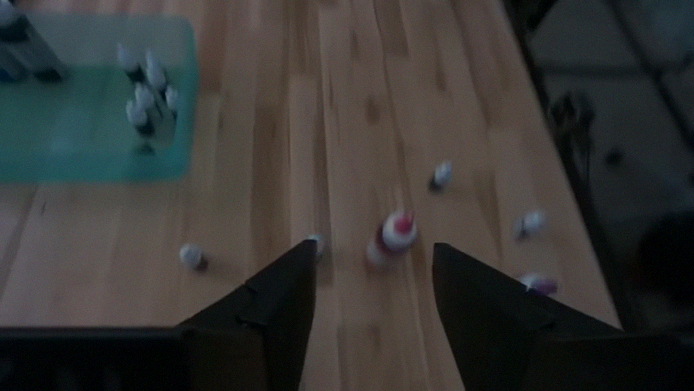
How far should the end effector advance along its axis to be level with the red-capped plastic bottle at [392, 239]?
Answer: 175 mm
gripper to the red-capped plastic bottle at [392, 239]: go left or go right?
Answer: right
